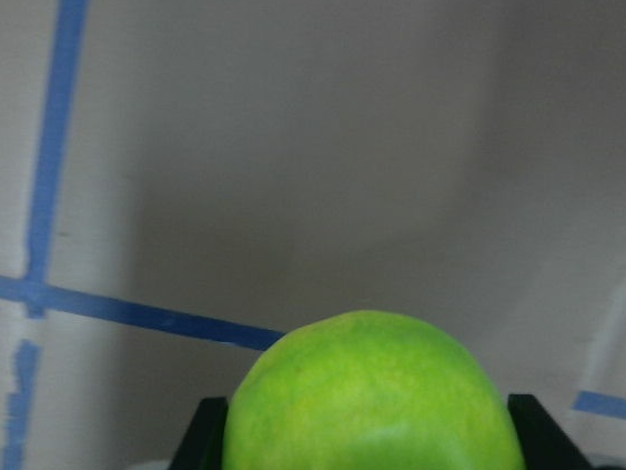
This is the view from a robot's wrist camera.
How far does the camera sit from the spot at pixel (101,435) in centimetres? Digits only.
22.8
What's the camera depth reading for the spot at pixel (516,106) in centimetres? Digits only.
19.5
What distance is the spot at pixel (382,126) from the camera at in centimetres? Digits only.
19.6
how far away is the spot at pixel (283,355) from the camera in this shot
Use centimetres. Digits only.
13.6
